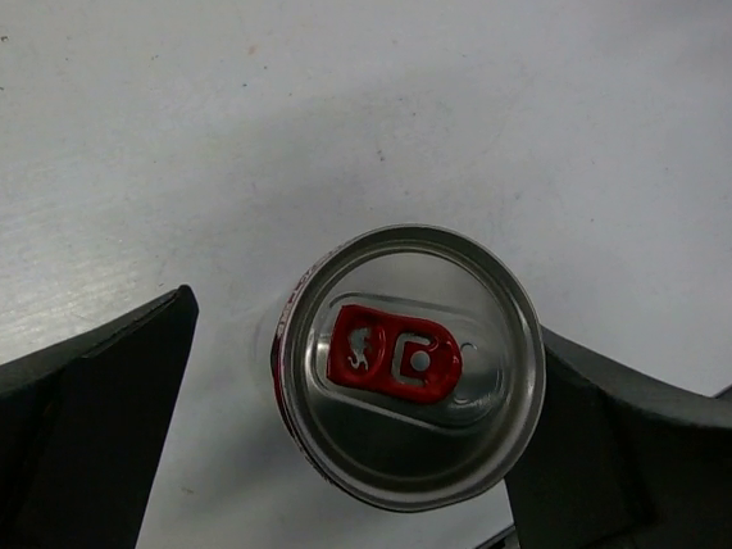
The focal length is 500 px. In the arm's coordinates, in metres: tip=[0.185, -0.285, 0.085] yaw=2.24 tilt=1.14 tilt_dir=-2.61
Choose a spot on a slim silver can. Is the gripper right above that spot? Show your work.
Slim silver can: pixel (412, 363)
Going straight down, the gripper lands at: (331, 304)
Error right in the image ≈ 0.001 m
Error up in the image ≈ -0.018 m
Image right, in the arm's axes = (cos(yaw), sin(yaw)) = (cos(2.24), sin(2.24)) = (-0.620, 0.784)
Image up, in the arm's axes = (-sin(yaw), cos(yaw)) = (-0.784, -0.620)
Move = error right · image right + error up · image up = 0.001 · (-0.620, 0.784) + (-0.018) · (-0.784, -0.620) = (0.013, 0.012) m
New position = tip + move = (0.185, -0.285) + (0.013, 0.012) = (0.198, -0.273) m
Distance to move = √(0.013² + 0.012²) = 0.018 m
Lined up (within 0.02 m)? 0.018 < 0.02, so yes
